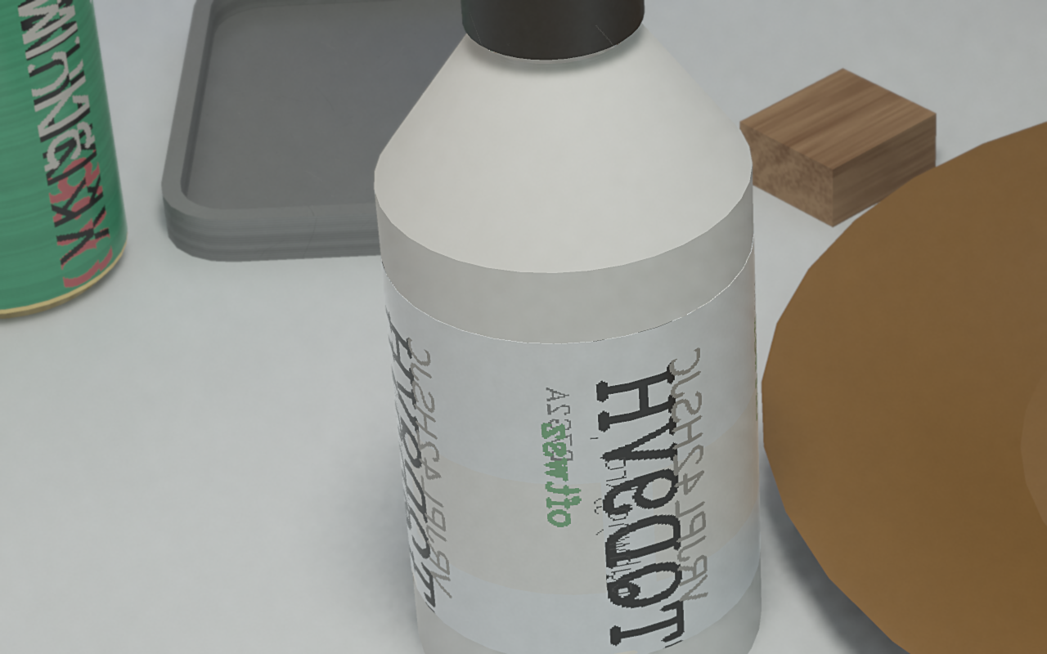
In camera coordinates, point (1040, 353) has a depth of 65.0 centimeters.
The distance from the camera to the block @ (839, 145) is 70.1 centimeters.
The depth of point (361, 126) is 74.3 centimeters.
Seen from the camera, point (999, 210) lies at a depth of 67.9 centimeters.
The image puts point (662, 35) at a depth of 77.6 centimeters.
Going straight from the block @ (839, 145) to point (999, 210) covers 4.2 centimeters.
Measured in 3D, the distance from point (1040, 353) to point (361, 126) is 17.7 centimeters.
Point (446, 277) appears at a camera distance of 52.7 centimeters.
